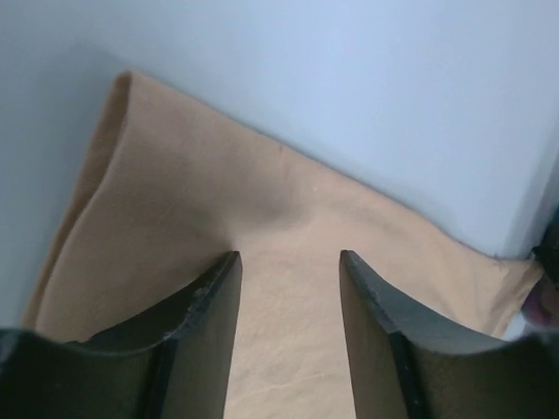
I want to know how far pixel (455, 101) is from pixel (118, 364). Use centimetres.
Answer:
25.1
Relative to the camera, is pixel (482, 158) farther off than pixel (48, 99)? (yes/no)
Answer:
Yes
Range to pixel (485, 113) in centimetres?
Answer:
28.6
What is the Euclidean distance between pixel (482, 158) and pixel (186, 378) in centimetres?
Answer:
29.9
